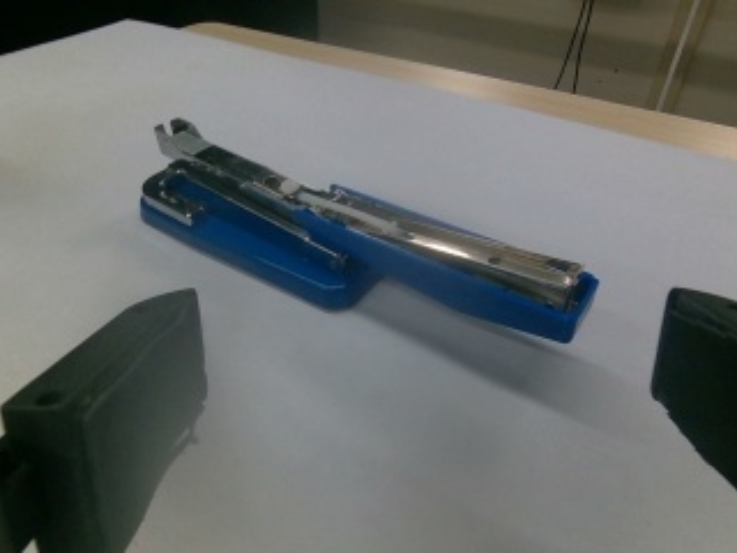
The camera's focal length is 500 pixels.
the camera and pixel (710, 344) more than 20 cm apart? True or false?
False.
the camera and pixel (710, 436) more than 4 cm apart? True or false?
True.
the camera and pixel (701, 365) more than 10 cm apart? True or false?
False.
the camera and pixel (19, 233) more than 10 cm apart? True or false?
True.
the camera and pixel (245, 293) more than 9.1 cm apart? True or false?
True.
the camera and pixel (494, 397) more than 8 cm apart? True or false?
True.
